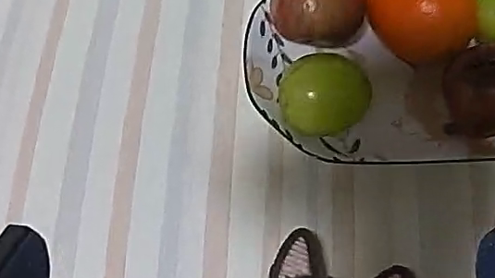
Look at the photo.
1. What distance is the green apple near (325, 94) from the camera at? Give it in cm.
34 cm
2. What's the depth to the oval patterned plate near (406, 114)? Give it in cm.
38 cm
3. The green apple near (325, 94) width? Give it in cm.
6 cm
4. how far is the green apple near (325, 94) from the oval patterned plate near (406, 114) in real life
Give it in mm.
76 mm
